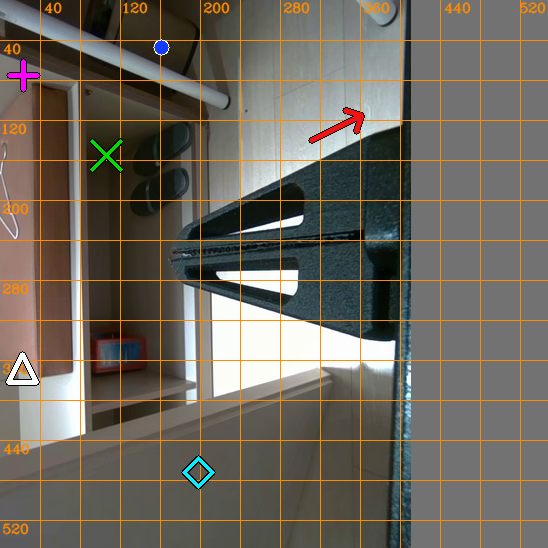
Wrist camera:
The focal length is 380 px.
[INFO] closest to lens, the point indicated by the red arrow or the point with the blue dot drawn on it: point indicated by the red arrow
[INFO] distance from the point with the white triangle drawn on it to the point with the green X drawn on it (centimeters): 78.8
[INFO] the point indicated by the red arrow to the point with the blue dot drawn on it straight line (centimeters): 66.1
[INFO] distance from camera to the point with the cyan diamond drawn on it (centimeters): 60.5
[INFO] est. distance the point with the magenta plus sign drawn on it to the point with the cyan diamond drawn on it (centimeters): 90.1
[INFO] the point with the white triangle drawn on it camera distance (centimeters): 92.5
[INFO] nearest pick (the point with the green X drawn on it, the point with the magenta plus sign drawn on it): point with the magenta plus sign drawn on it
